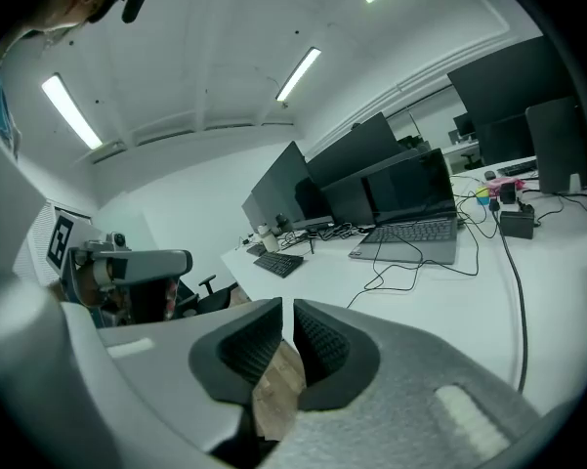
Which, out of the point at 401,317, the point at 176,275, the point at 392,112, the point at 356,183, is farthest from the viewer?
the point at 392,112

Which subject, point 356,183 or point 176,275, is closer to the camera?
point 176,275

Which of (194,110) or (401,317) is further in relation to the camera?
(194,110)

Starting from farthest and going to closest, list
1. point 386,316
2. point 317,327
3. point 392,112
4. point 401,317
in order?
1. point 392,112
2. point 386,316
3. point 401,317
4. point 317,327

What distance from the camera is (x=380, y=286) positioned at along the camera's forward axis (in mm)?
304

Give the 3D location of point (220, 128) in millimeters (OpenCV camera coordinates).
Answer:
(-1602, -2327, 2595)

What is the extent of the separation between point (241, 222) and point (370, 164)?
8.072ft

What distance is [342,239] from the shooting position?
2.184 feet

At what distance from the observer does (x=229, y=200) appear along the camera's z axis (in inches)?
102.18

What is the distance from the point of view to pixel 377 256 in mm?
401

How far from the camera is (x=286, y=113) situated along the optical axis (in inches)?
127.81

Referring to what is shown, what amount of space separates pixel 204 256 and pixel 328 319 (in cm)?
273.8

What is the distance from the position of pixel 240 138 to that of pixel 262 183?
2.867 meters

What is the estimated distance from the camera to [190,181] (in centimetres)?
225.2

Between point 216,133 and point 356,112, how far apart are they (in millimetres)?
2886

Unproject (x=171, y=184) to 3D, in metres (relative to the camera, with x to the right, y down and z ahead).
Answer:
(-2.160, -0.878, 2.070)

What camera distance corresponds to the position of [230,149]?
267.4 cm

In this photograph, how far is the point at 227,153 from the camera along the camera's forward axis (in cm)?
262.7

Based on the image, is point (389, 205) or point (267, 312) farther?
point (389, 205)

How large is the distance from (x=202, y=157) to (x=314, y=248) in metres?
2.933

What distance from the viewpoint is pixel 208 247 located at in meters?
2.351

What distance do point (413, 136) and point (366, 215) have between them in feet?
10.236

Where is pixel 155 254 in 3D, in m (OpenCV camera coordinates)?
(-0.127, 0.020, 0.105)
